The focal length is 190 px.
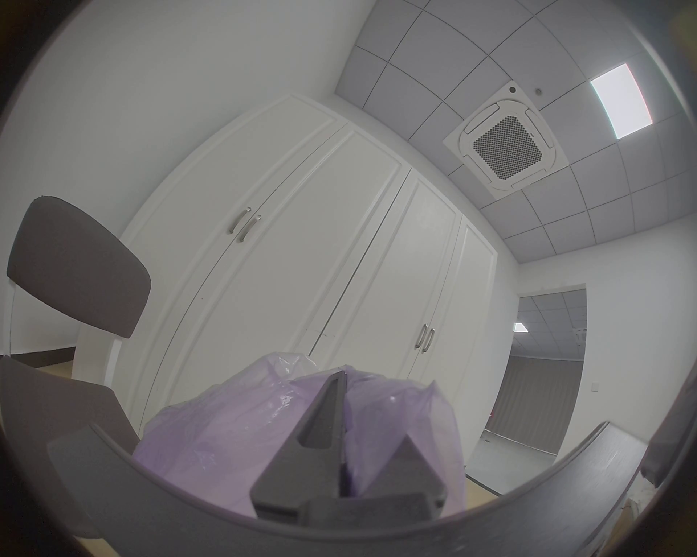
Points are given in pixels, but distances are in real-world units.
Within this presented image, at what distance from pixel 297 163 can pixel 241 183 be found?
0.227 metres

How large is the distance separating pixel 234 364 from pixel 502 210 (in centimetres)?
271.2

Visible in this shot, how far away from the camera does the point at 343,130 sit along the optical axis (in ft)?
2.460

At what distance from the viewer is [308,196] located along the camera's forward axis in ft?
2.108

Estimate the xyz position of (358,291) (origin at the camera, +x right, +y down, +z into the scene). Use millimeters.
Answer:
(36, 41, 654)

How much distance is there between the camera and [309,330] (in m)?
0.578

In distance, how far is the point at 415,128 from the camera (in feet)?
5.043

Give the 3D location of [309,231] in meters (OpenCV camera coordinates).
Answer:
(-0.133, -0.164, 0.624)

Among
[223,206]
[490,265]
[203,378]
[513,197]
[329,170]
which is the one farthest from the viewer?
[513,197]

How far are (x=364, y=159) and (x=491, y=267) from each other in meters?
0.950

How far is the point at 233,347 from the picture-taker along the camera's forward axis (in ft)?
1.609

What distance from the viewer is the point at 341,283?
63.7cm

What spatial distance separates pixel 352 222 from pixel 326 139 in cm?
41.9

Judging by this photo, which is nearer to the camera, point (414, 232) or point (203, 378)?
point (203, 378)

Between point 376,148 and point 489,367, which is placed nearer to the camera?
point 376,148

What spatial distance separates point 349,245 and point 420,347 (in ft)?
1.634

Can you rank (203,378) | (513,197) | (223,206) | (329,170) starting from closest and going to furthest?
(203,378), (223,206), (329,170), (513,197)

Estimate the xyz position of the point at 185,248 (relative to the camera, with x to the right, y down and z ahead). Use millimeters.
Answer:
(-513, -97, 475)

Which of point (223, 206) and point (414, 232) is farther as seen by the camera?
point (414, 232)

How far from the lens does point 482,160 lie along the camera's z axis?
4.602ft

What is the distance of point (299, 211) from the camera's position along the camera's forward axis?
2.044 ft

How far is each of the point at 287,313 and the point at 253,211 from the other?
1.167ft

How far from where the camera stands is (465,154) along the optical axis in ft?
4.781
